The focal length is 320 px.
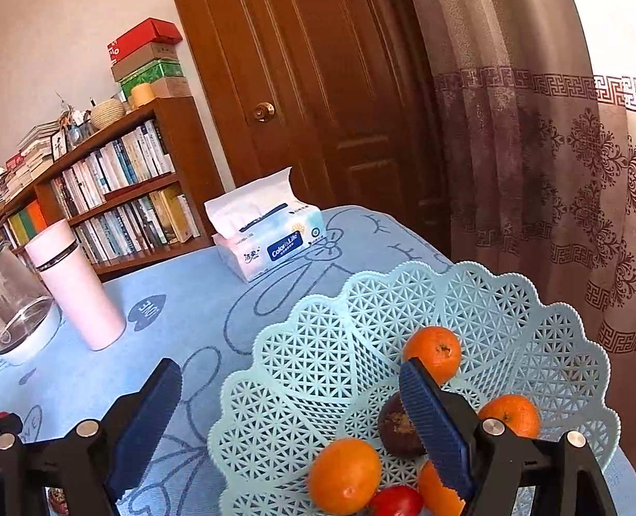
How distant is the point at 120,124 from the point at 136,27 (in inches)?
15.13

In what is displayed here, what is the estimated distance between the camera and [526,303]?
6.95 inches

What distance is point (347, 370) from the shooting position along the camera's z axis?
21.8 centimetres

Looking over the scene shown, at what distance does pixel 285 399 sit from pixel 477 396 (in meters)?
0.127

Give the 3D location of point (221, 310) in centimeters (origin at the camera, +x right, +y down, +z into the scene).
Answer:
(-10.6, 5.7, 33.9)

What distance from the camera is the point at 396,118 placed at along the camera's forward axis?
1.034 metres

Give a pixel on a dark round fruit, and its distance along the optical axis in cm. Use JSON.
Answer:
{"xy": [398, 429], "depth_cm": 15.3}

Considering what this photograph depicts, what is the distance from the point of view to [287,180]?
0.433 metres

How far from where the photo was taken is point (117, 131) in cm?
91.3

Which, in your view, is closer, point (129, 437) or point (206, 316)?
point (129, 437)

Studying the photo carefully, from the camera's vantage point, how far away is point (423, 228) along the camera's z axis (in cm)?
119.9

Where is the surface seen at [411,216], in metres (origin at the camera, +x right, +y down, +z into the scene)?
(0.358, -0.159, 1.185)

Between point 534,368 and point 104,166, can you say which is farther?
point 104,166

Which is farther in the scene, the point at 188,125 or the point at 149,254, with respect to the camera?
the point at 149,254

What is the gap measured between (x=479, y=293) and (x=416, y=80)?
1.020m

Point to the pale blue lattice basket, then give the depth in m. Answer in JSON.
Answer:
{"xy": [291, 405], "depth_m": 0.190}

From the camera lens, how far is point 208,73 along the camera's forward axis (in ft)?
3.307

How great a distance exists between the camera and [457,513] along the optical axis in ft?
0.329

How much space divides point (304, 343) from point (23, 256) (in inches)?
81.22
